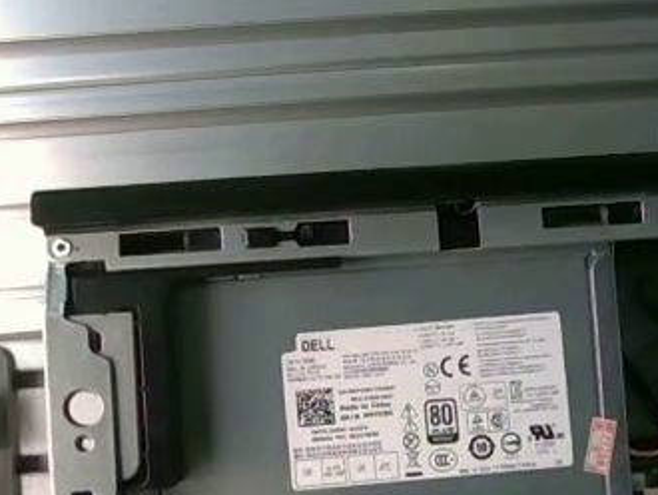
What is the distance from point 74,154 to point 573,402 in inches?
10.58

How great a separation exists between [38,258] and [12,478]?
104mm

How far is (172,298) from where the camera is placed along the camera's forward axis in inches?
8.30

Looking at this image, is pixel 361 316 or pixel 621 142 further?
pixel 621 142

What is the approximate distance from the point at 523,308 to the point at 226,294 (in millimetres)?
82

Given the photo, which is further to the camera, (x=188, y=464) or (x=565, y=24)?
(x=565, y=24)

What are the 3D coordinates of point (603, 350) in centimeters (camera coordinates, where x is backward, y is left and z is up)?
(-21.6, -7.6, -2.8)

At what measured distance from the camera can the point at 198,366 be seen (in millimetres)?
213

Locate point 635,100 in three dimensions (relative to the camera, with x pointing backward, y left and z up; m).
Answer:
(-0.390, -0.149, 0.071)

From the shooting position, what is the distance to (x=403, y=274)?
217 mm

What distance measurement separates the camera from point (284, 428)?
8.33 inches

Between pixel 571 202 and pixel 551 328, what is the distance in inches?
1.36

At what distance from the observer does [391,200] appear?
210 millimetres

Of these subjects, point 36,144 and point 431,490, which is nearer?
point 431,490

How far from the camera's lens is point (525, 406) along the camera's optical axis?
0.213 meters

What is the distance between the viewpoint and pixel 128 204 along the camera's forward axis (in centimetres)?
20.9

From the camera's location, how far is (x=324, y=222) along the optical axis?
8.23 inches

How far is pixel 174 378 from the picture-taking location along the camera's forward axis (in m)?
0.209

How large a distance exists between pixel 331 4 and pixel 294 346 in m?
0.231

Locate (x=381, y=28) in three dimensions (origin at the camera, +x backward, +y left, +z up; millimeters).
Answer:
(-393, -26, 106)

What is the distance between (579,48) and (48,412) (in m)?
0.308
